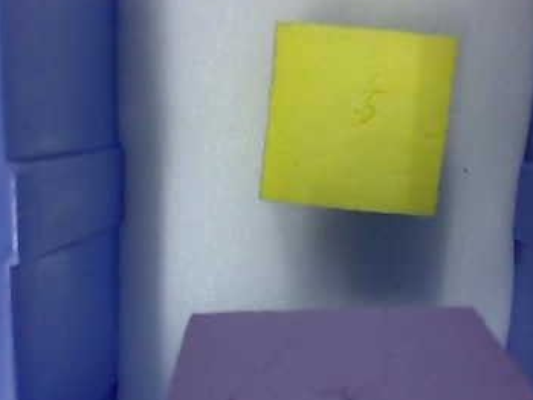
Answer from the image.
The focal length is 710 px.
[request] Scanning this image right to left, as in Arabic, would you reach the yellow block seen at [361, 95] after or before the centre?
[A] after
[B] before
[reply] [B]
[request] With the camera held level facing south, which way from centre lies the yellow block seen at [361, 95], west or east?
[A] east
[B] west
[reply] [B]
